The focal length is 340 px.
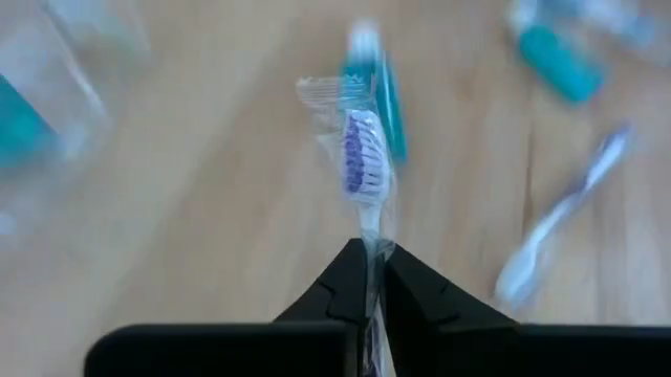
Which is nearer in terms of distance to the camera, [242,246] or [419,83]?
[242,246]

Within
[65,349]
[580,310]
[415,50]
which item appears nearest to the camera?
[65,349]

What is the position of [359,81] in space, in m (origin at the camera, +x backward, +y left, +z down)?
(-0.214, -0.013, -0.070)

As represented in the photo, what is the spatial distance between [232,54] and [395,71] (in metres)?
0.108

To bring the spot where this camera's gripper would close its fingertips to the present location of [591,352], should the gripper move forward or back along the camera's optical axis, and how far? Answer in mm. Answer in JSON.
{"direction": "back", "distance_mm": 74}

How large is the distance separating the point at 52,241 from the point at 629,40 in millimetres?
452

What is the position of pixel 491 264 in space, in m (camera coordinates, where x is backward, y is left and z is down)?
(-0.184, -0.083, 0.040)

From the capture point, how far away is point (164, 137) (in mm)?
180

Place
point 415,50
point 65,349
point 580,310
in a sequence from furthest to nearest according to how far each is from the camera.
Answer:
point 415,50
point 580,310
point 65,349

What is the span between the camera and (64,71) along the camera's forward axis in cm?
18.5

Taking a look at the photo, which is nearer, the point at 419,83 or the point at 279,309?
the point at 279,309

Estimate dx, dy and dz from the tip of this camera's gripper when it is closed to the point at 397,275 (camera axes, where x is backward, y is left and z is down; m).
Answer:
(0.030, -0.004, 0.001)

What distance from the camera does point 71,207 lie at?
0.156 metres

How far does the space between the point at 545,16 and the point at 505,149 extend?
0.167m

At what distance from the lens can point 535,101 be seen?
24.8 centimetres

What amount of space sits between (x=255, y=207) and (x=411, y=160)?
95 millimetres

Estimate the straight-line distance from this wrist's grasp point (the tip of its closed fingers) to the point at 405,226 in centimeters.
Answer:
7.9

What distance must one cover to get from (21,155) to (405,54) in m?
0.231

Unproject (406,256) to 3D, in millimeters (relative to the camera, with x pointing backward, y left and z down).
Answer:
(-91, -18, 17)

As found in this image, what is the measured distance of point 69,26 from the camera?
199 mm

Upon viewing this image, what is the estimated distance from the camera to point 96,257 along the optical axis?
0.489 ft

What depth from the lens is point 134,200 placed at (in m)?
0.163

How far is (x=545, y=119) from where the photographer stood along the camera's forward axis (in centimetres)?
24.1

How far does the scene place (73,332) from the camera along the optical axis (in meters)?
0.136

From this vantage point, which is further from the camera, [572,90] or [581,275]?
[572,90]

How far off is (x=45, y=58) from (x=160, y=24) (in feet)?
0.213

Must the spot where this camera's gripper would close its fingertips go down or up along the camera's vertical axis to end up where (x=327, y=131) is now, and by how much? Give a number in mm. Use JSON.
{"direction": "up", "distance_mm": 55}
